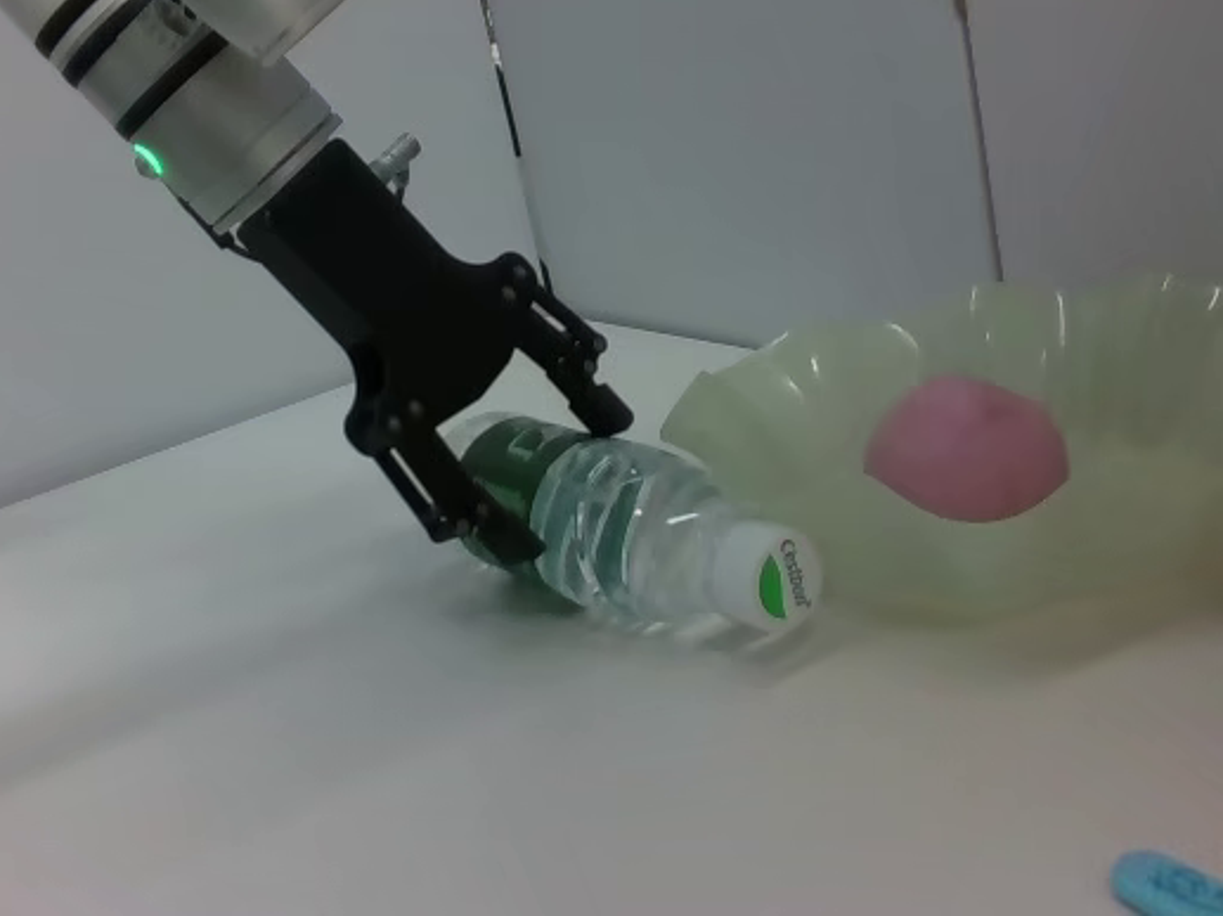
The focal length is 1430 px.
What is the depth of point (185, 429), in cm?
87.0
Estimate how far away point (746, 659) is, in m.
0.456
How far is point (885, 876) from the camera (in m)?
0.340
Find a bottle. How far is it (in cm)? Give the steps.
Pixel: (656, 538)
Opposite edges: (505, 507), (822, 577)
Size in the image = √((822 - 505)² + (577 - 507)²) = 325 px
Real size ≈ 11.3 cm
Depth = focal length · real size / size in the image = 1430 · 11.3 / 325 = 49.7 cm
